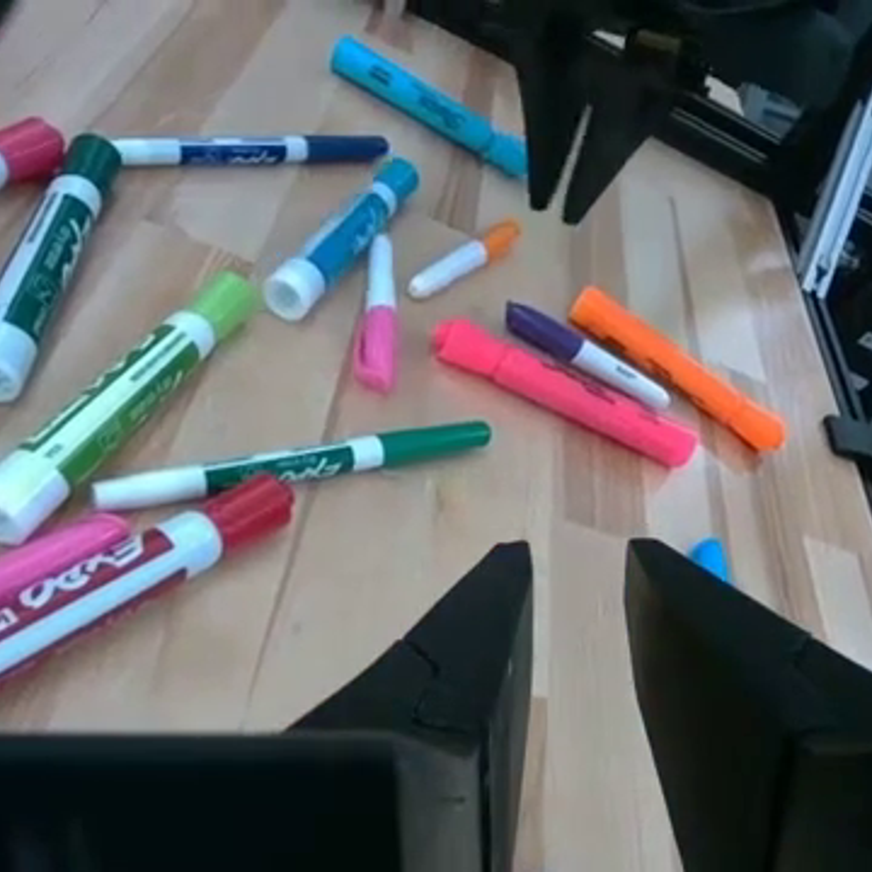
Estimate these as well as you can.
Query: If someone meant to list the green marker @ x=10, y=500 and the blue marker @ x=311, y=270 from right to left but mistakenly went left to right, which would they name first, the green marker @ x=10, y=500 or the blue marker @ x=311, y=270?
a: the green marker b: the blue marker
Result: a
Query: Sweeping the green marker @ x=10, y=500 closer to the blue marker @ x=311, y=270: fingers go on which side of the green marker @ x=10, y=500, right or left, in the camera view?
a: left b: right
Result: a
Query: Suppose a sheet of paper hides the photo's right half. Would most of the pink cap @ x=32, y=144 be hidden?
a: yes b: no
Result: b
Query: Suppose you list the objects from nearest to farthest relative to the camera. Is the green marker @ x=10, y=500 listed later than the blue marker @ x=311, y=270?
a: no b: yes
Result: a
